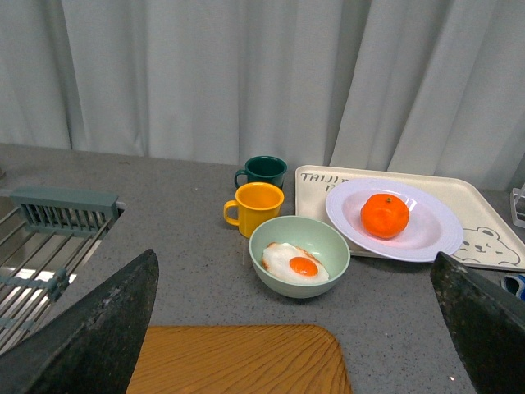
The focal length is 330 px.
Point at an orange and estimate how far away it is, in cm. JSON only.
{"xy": [385, 213], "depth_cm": 51.9}
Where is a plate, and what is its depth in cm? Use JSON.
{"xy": [432, 231], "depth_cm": 56.4}
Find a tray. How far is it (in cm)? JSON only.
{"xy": [490, 246], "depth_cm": 55.7}
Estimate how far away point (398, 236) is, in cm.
55.8
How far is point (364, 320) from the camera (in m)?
0.417
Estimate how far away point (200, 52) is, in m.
0.621
